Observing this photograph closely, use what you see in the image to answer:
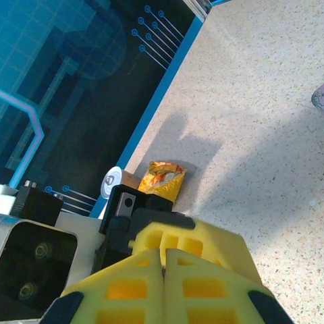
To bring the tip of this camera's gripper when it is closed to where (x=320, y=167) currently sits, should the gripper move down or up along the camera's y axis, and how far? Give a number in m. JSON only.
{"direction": "up", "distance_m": 0.028}

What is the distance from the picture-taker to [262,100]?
0.454m

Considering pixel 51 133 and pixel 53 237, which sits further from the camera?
pixel 51 133

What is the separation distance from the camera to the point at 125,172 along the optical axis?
0.577m

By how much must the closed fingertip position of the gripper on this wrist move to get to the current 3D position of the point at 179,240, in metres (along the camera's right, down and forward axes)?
(0.007, 0.003, 0.038)

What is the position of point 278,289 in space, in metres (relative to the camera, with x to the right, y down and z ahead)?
(0.139, 0.153, 0.312)

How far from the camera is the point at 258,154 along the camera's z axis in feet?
1.361

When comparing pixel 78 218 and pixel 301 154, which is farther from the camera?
pixel 301 154

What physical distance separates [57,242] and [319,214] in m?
0.306

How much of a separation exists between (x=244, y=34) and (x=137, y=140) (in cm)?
36.0

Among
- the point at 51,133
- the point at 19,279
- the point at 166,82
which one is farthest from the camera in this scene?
the point at 166,82

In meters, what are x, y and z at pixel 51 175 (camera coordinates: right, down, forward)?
(-0.280, 0.035, 0.666)

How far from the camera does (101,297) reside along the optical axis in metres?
0.063

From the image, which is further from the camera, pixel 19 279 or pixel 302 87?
pixel 302 87

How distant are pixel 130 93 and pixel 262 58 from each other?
14.36 inches

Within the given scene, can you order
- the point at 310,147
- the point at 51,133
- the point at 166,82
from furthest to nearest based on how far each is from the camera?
the point at 166,82 → the point at 51,133 → the point at 310,147

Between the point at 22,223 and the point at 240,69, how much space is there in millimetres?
515

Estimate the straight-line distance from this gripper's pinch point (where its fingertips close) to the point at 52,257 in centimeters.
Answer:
6.5

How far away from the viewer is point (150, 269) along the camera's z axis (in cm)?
7.5

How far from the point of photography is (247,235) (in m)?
0.370

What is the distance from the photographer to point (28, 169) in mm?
634

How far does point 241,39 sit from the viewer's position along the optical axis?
0.570 metres

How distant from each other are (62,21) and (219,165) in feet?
1.588

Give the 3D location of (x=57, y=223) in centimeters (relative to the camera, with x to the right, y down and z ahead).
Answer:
(-5.6, 3.3, 14.2)

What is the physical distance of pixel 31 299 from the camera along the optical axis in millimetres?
116

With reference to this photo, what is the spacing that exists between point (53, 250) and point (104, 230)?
4.5 cm

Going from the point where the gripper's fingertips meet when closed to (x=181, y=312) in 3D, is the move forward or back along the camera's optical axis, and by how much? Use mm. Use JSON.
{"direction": "back", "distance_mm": 37}
